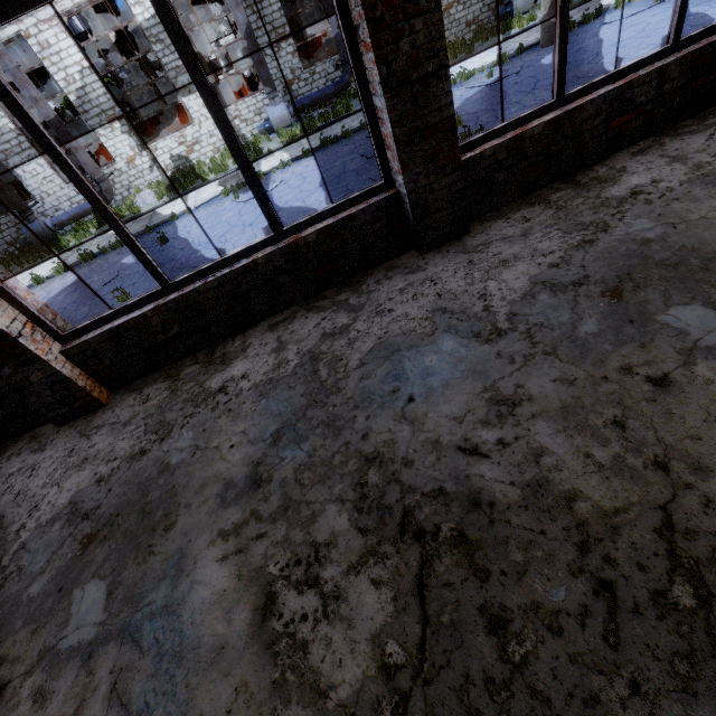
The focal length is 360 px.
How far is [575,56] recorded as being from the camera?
1103 centimetres

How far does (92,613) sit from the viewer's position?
93.0 inches

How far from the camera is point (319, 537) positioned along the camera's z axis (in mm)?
2211

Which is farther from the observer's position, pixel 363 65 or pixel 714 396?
pixel 363 65

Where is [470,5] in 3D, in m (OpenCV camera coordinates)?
(5.80, -18.21, 18.47)

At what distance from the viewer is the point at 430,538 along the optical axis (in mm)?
2002

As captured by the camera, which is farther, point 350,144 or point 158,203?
point 158,203

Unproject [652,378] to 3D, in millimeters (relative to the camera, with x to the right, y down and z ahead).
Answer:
(1814, 127, 2203)

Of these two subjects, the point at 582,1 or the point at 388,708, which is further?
the point at 582,1

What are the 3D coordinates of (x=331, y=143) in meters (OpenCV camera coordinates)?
(-0.98, -8.02, 13.41)

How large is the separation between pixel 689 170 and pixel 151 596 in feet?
18.9

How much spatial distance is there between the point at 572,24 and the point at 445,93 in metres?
15.9

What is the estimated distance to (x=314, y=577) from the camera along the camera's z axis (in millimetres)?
2061

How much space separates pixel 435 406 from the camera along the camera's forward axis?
8.48ft

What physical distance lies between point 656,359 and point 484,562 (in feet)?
5.51

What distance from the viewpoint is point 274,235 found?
3717mm

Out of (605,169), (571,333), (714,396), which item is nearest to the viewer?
(714,396)

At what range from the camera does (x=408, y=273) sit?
385 centimetres

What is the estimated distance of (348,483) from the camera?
2395 mm

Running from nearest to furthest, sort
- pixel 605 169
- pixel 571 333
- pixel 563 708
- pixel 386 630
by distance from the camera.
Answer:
pixel 563 708
pixel 386 630
pixel 571 333
pixel 605 169

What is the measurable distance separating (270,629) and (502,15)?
2601 centimetres

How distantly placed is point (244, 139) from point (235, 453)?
21.2 metres

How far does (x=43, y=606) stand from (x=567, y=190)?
5.94 m
